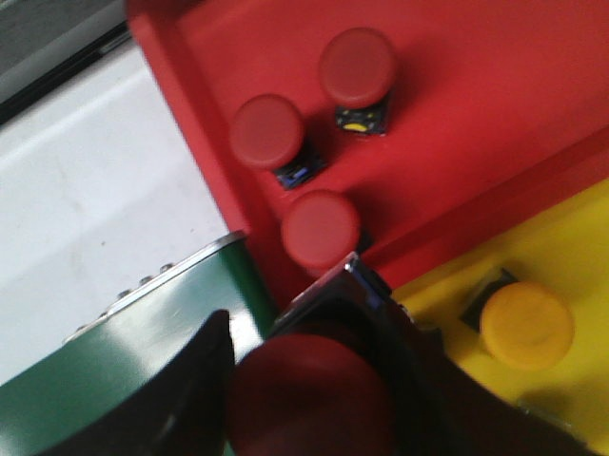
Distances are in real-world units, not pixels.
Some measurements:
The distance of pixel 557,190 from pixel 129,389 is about 24.8cm.
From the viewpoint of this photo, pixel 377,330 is 10.8cm away.
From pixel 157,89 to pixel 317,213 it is 18.0cm.
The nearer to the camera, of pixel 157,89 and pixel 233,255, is pixel 233,255.
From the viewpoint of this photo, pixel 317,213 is 22.3cm away.
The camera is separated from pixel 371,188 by 29.6cm.
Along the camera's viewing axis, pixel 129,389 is 24.6cm out.
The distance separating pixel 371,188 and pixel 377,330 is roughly 19.5cm.
